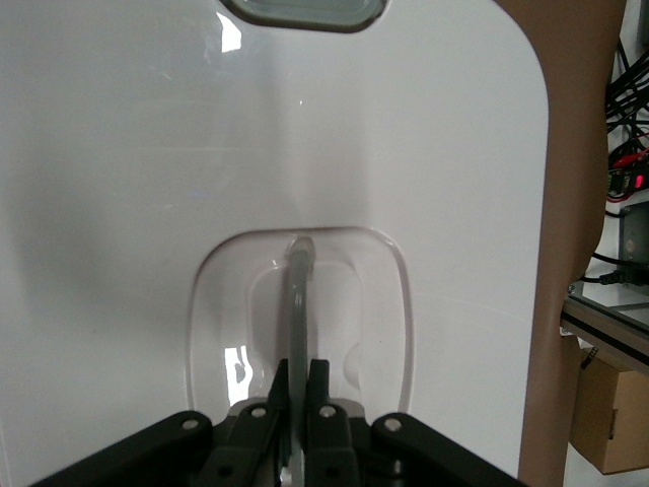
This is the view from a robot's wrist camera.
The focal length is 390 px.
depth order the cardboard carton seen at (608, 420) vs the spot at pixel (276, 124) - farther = The cardboard carton seen at (608, 420)
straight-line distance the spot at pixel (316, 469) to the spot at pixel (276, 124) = 11.4 cm
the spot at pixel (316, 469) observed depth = 8.6 cm
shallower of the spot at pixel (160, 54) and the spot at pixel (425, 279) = The spot at pixel (160, 54)
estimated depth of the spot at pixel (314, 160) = 15.3 cm
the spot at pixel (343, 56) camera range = 15.2 cm
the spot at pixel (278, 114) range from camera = 14.7 cm
